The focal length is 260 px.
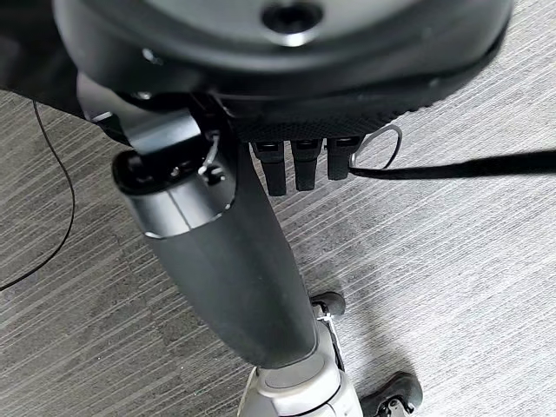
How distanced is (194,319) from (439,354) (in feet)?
1.736

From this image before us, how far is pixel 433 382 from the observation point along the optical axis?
0.529 metres

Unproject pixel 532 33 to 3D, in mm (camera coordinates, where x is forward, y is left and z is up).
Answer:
(562, -565, 404)

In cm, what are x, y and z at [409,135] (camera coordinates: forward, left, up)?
(58.8, -29.7, 18.1)

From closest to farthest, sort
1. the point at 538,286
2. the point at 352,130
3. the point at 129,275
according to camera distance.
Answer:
1. the point at 352,130
2. the point at 538,286
3. the point at 129,275

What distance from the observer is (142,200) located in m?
0.059

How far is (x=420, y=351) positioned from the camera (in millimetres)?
539

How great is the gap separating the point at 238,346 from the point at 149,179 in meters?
0.065

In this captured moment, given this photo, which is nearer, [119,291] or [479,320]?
[479,320]

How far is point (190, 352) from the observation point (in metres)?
0.607

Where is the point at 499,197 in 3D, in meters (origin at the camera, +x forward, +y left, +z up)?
(0.544, -0.461, 0.040)

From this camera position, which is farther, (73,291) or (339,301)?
(73,291)

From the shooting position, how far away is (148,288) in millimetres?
639

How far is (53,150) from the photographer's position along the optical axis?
718mm

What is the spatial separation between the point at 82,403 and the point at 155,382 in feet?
0.678

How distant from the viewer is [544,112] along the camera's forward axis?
541mm

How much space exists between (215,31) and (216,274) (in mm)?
55

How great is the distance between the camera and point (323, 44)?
4.5cm

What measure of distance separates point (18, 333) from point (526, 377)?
1.191m

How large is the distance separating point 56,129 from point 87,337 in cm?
56.9

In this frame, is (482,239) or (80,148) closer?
(482,239)

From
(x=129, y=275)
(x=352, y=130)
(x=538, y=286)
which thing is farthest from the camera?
(x=129, y=275)

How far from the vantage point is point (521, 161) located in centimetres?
9.0
